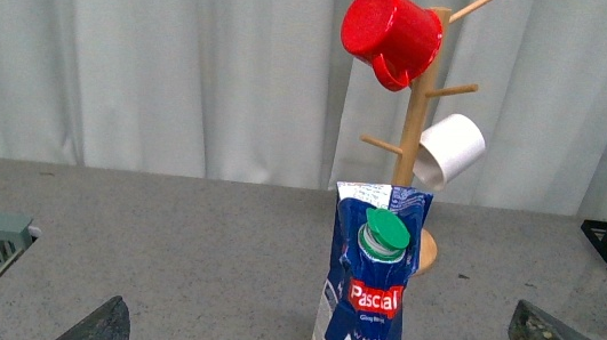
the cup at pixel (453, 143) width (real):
0.062 metres.
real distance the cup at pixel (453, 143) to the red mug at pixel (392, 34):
0.171 metres.
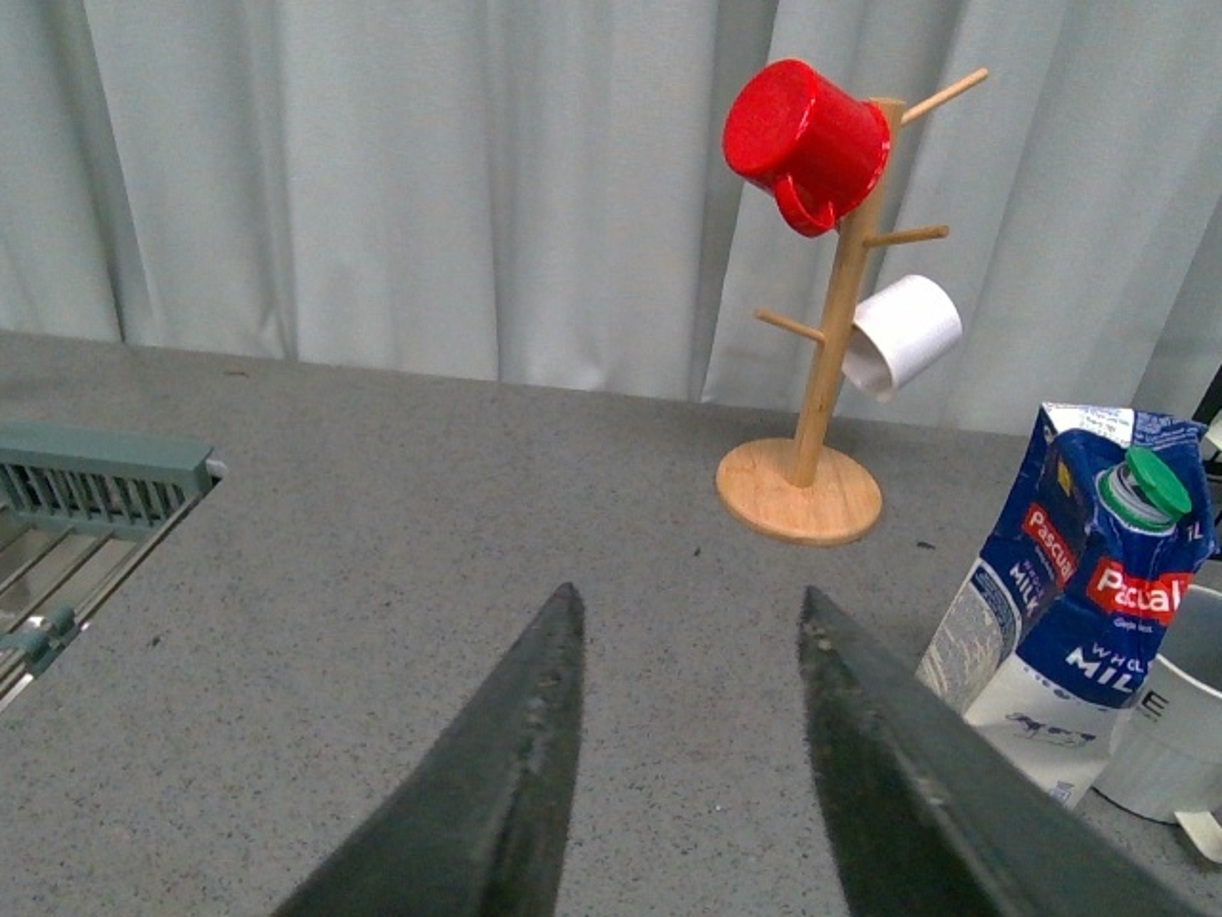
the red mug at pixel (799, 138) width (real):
0.066 metres.
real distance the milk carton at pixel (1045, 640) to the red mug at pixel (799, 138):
0.272 metres.
